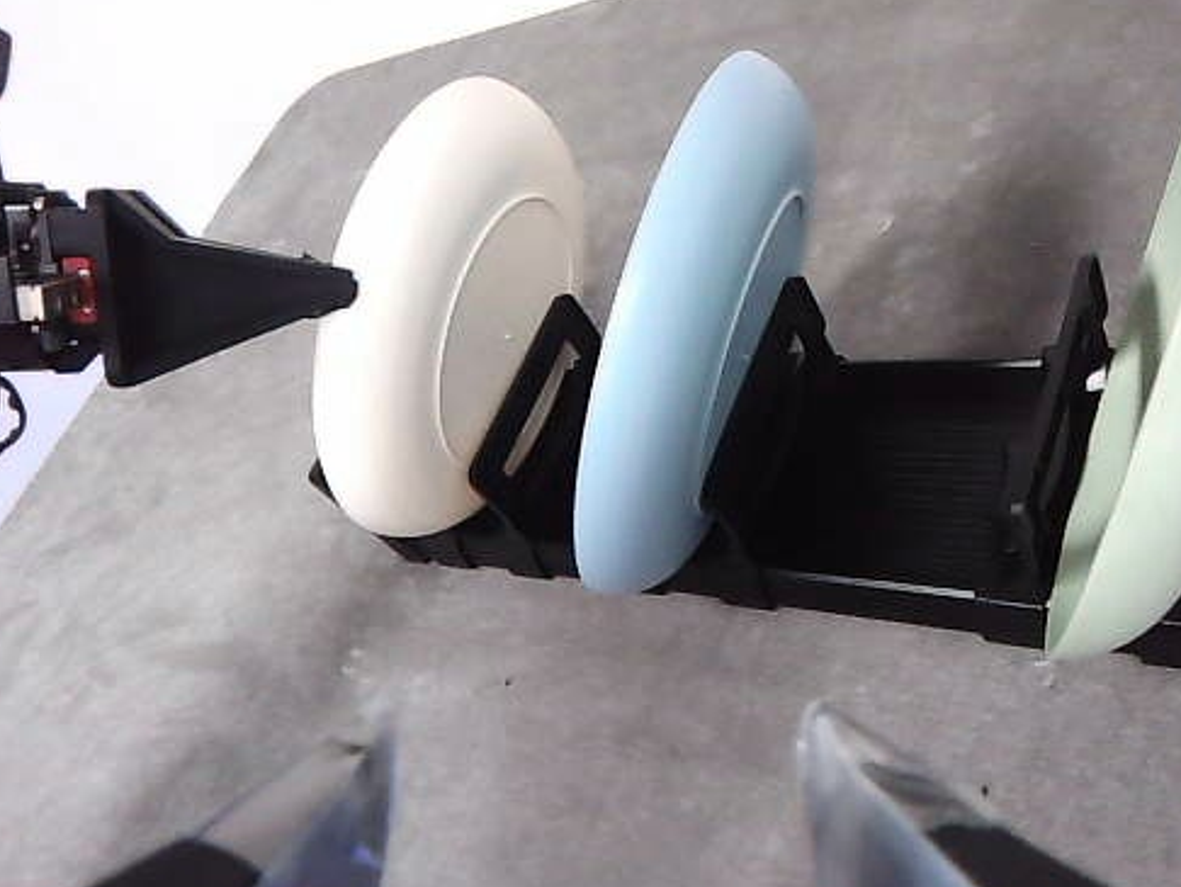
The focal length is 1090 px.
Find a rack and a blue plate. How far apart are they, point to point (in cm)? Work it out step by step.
Rack: at (900, 492), depth ≈ 44.1 cm
Blue plate: at (715, 251), depth ≈ 31.7 cm
Gap across the image ≈ 10.9 cm
Depth gap = 44.1 − 31.7 = 12.4 cm
Distance = √(gap across the image² + depth gap²) = √(10.9² + 12.4²) = 16.5 cm
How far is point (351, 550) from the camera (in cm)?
61.2
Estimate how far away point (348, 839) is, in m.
0.11
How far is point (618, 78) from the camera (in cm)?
74.1
